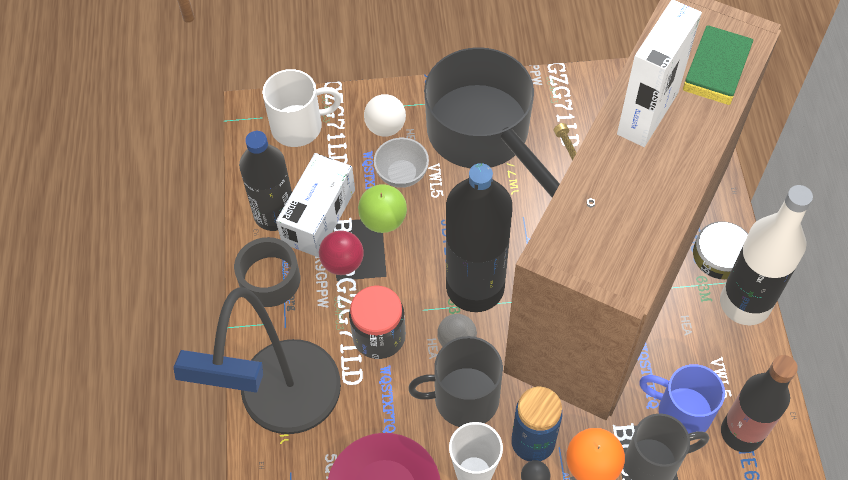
**Question:** From this vantage point, how far off is the ball at (455, 328)?
**Answer:** 5.3 ft

**Question:** When you look at this photo, can you tell me which of the two, the surface at (455, 343) or the bolt at (563, 133), is positioned farther away from the camera that took it?
**Answer:** The bolt at (563, 133)

**Question:** Depth-wise, which is further back, the box at (316, 204) or the surface at (77, 408)?
**Answer:** The surface at (77, 408)

**Question:** Compute the depth of the mug at (464, 377) in camera coordinates.
**Answer:** 5.4 ft

**Question:** From where this photo was taken, how far away is the surface at (262, 186)?
**Answer:** 5.5 ft

**Question:** From where this photo was taken, how far away is the surface at (374, 119)?
**Answer:** 5.9 ft

**Question:** I'd like to know the distance between the mug at (464, 377) and the box at (316, 204).
**Answer:** 1.1 ft

**Question:** Depth ordering question: the surface at (453, 65) in front of the surface at (497, 207) relative to the camera? True or false?
**Answer:** False

